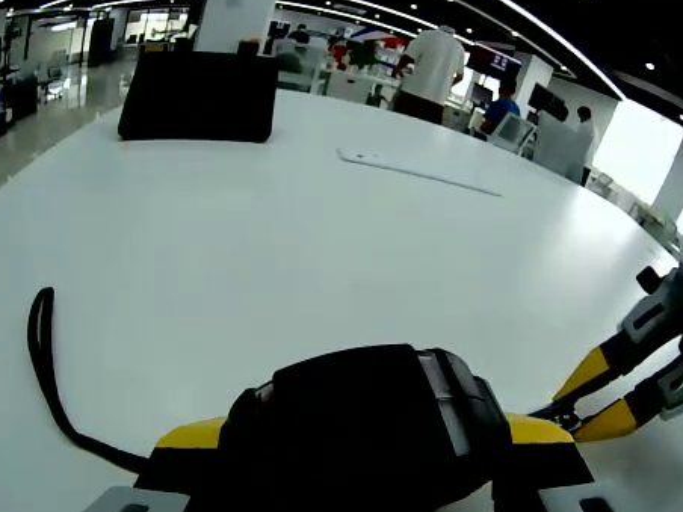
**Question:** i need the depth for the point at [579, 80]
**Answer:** The distance from the camera to the point at [579, 80] is 466.4 cm.

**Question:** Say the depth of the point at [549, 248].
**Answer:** Looking through the camera, the point at [549, 248] is about 35.5 cm away.

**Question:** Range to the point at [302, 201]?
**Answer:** Relative to the camera, the point at [302, 201] sits at a depth of 29.1 cm.

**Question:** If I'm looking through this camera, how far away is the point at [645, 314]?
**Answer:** The point at [645, 314] is at a depth of 14.1 cm.

